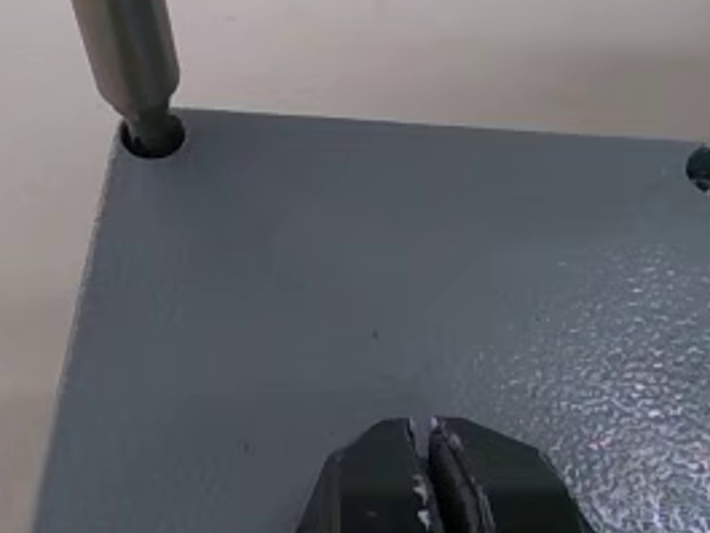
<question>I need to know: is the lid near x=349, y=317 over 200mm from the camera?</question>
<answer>No.</answer>
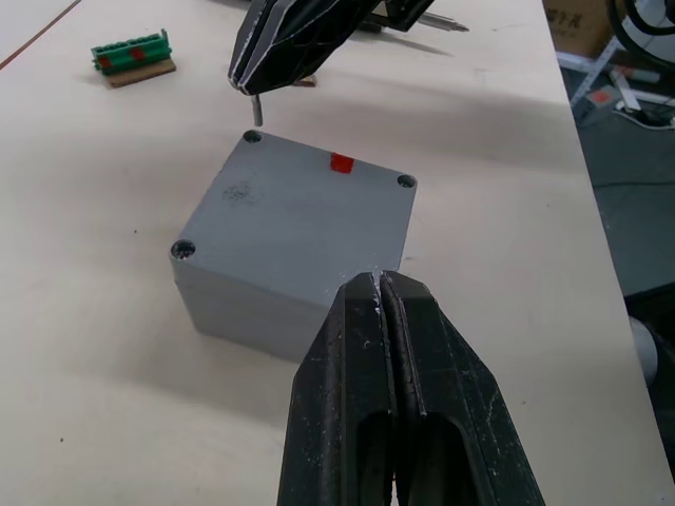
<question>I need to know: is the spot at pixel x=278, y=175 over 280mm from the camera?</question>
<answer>No.</answer>
